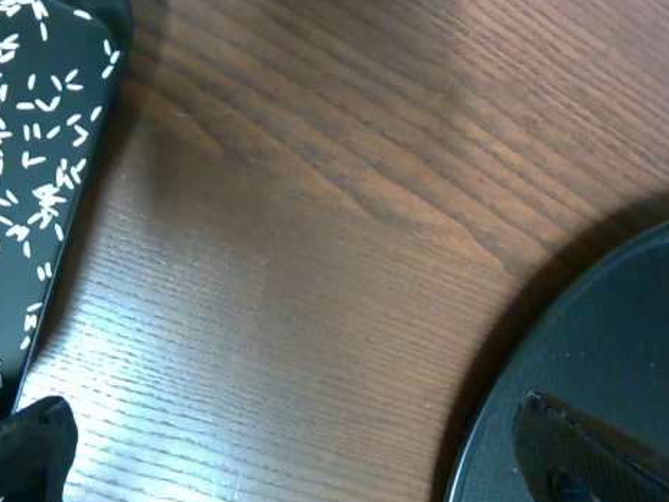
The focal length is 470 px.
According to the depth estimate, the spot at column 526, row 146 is twenty-six centimetres from the camera.
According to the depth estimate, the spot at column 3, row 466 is seven centimetres from the camera.
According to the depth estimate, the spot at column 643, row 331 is twenty-nine centimetres from the camera.
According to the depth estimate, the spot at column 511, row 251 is twenty-six centimetres from the camera.
